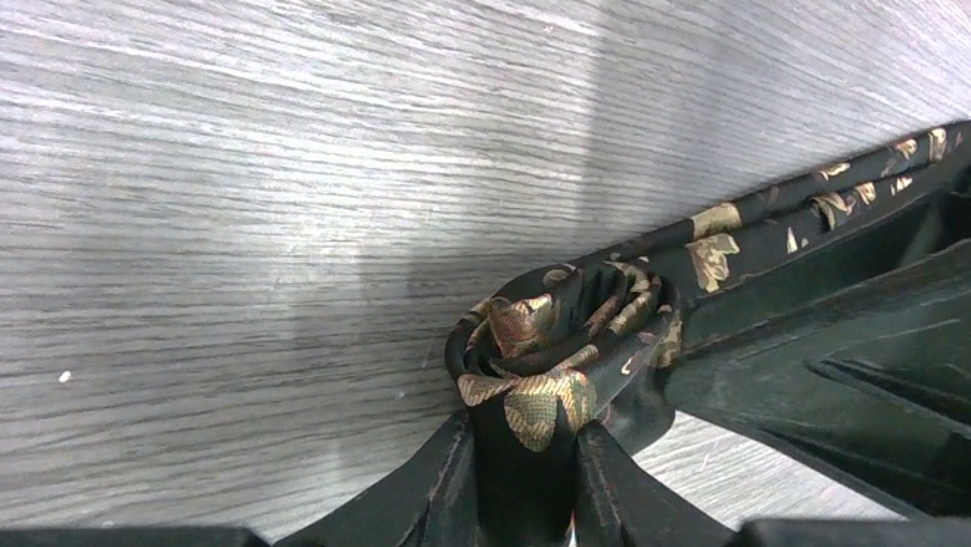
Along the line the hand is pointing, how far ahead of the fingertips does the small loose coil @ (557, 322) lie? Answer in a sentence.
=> The small loose coil @ (557, 322) lies ahead of the gripper tips, along the gripper axis, by 0.4 inches.
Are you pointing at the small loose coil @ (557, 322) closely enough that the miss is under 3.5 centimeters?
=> yes
